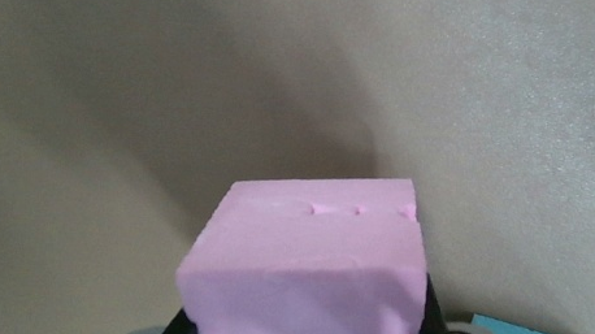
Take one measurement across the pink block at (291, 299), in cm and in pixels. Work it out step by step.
Real size ≈ 5.9 cm
Edges: (182, 299), (424, 299)
Size in the image = 424 - 182 = 242 px
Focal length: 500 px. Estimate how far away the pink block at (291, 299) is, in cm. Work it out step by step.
Distance from the camera = focal length * real size / size in the image = 500 * 5.9 / 242 = 12.2 cm
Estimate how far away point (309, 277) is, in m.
0.12
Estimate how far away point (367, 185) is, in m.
0.17
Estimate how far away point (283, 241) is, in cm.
13.3
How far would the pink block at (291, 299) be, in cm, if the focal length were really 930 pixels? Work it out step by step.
Distance from the camera = focal length * real size / size in the image = 930 * 5.9 / 242 = 22.7 cm
